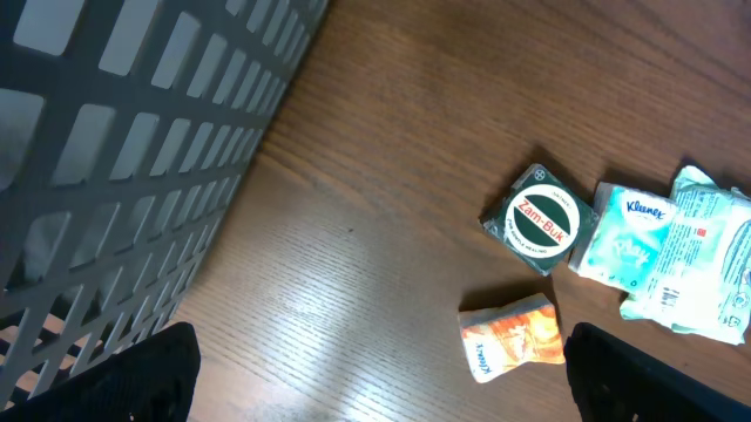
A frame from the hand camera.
the packet located at 509,333 depth	29 centimetres
lateral correction for the packet located at 509,333	right by 10 centimetres
